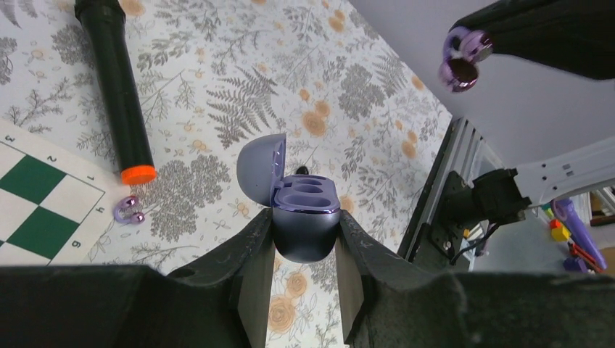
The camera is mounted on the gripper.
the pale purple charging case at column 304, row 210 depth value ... 11.6 cm
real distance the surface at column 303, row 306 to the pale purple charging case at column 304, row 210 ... 30.2 cm
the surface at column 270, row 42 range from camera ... 53.2 cm
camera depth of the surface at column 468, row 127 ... 79.0 cm
